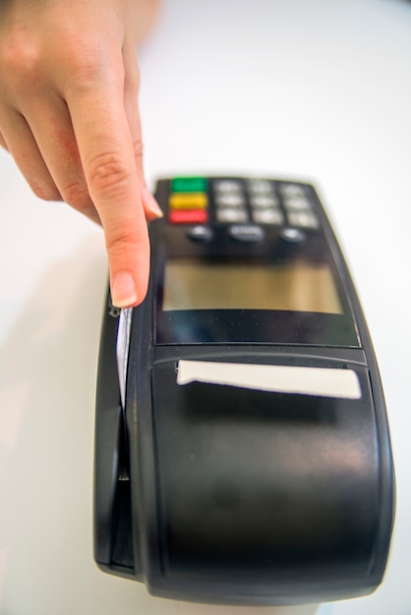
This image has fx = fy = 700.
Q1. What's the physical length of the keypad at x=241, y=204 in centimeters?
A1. 6.0 cm end to end.

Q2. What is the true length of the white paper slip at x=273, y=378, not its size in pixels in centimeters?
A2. I make the white paper slip at x=273, y=378 about 5.8 cm.

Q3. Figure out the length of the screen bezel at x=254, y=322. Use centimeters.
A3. Best guess, 6.8 cm.

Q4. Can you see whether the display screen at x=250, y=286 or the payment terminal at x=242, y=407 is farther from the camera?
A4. That would be the display screen.

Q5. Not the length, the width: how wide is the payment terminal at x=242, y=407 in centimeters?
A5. 8.8 cm, roughly.

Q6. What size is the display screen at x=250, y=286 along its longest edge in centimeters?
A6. close to 6.2 cm

